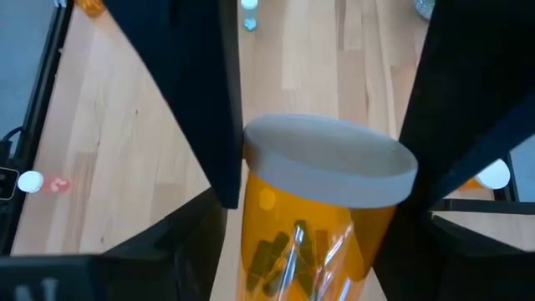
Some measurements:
What offset, measured in the gripper's frame, separates the fingertips from the white cap at pixel 333,162?
[A] right: 0.5 cm / up: 3.1 cm / back: 3.8 cm
[B] right: 0.5 cm / down: 3.1 cm / back: 3.8 cm
Answer:
[A]
